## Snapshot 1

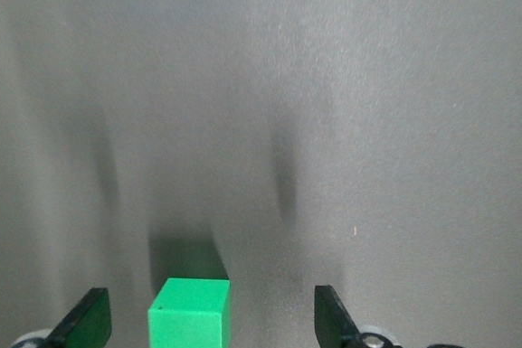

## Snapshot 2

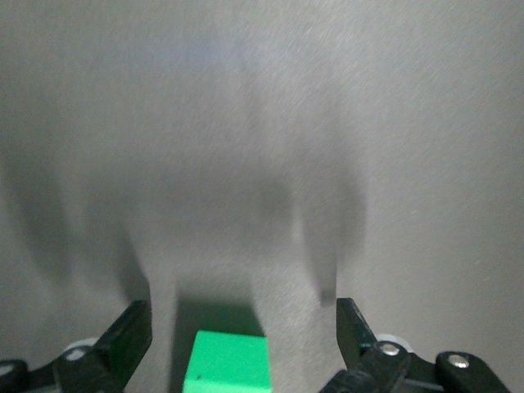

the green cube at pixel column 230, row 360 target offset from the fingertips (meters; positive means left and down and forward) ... 0.00, 0.01, -0.03
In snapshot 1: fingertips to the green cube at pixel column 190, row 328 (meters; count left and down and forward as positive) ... 0.01, 0.00, -0.01
